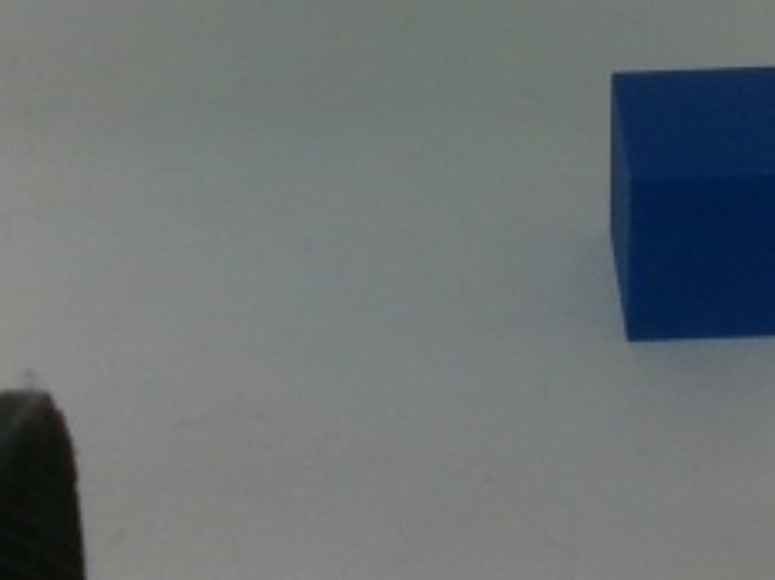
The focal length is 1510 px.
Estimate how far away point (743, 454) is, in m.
0.35
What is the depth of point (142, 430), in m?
0.36
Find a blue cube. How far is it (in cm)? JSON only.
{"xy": [722, 199], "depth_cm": 35.9}
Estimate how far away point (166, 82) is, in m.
0.51
